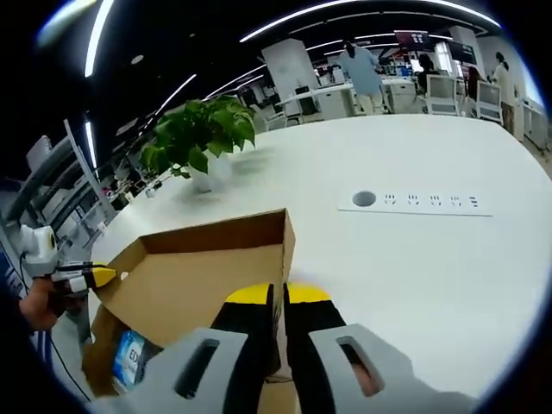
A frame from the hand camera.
Prompt: Tell me how far into the scene the lid at column 207, row 276 sits, measured from the camera. Round it.
Response: 0.2 metres

Prompt: Can you tell me which is farther away, the socket strip at column 414, row 200 or the spot at column 194, row 293?
Response: The socket strip at column 414, row 200

Prompt: What's the depth of the spot at column 343, row 54 in this frame? Round it.
Response: 1.6 metres

Prompt: Need the closer of the spot at column 241, row 159 and the spot at column 266, row 83 to the camera.
Response: The spot at column 241, row 159

Prompt: Estimate the camera's range to the spot at column 352, row 74. Round it.
Response: 1.7 metres

Prompt: What's the z-distance of the spot at column 169, row 100 from the camera? Round it.
Response: 4.0 metres

Prompt: how far is it the socket strip at column 414, row 200 to the lid at column 207, row 276
Round it.
Response: 0.3 metres

Prompt: Find the depth of the spot at column 388, row 88. Round it.
Response: 1.8 metres

